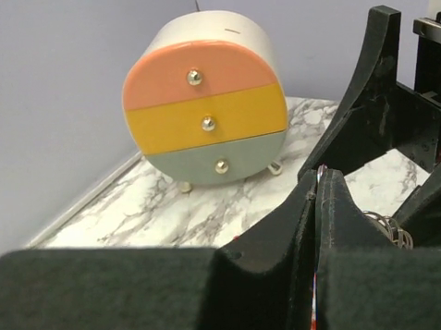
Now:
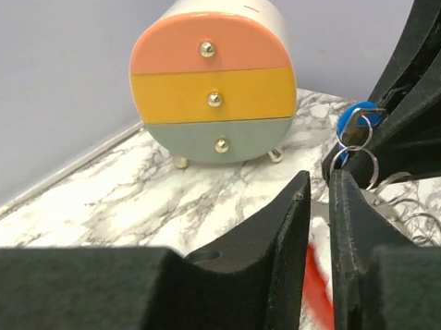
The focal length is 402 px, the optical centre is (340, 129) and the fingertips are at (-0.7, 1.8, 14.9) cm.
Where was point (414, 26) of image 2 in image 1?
[364, 60]
